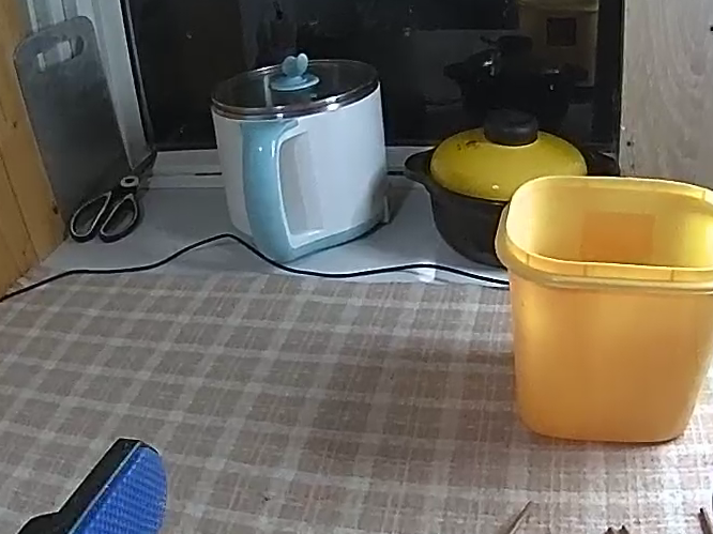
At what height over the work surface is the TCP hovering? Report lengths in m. 0.22 m.
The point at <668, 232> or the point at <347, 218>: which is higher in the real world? The point at <668, 232>.
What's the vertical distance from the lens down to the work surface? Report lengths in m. 0.32 m.
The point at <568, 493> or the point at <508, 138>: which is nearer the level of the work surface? The point at <568, 493>.
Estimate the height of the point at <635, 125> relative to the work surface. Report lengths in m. 0.10 m.
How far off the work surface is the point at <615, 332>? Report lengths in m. 0.10 m.
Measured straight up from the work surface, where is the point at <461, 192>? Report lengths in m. 0.07 m.
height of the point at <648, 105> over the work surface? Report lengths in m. 0.12 m.
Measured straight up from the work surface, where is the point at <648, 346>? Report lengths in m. 0.09 m.
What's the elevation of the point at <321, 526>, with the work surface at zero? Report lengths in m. 0.00 m.
